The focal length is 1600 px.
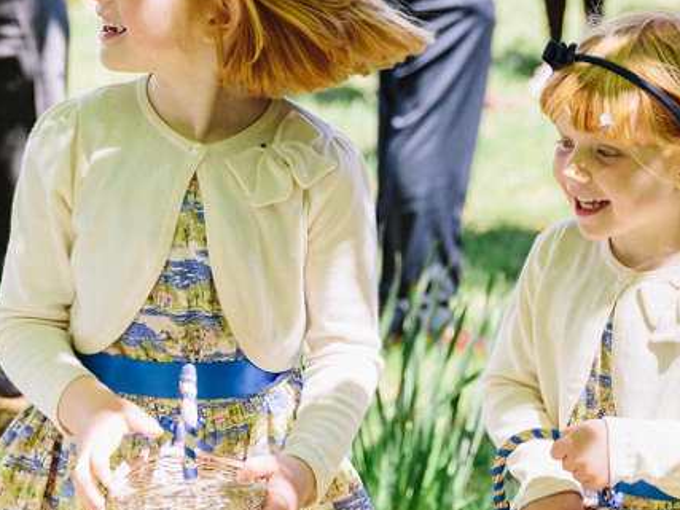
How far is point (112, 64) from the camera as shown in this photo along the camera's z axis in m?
2.22

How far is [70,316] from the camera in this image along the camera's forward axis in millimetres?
2284

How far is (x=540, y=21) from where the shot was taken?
29.2ft

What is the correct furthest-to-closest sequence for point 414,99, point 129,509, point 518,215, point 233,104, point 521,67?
point 521,67 > point 518,215 > point 414,99 > point 233,104 > point 129,509

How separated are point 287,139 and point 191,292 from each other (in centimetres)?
25

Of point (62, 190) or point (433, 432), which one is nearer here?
point (62, 190)

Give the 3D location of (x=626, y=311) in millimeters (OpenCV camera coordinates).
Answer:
(377, 75, 2083)

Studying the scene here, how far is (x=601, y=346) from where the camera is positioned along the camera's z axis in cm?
211

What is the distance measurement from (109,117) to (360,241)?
1.28ft

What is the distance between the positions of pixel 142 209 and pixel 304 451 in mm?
397

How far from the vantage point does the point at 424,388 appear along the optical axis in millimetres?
3653

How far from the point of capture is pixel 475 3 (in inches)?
171

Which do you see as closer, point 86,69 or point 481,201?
point 481,201

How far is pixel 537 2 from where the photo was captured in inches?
371

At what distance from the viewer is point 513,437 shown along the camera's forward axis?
6.82ft

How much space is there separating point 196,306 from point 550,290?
1.59ft

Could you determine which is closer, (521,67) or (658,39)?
(658,39)

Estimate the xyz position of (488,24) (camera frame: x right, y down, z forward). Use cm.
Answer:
(41, -64, 442)

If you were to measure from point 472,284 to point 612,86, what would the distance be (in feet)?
9.69

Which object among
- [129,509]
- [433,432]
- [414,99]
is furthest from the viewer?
[414,99]

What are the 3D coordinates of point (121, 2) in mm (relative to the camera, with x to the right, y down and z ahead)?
(-288, -336, 2166)

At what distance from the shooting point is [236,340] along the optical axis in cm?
222

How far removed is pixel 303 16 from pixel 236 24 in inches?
3.6
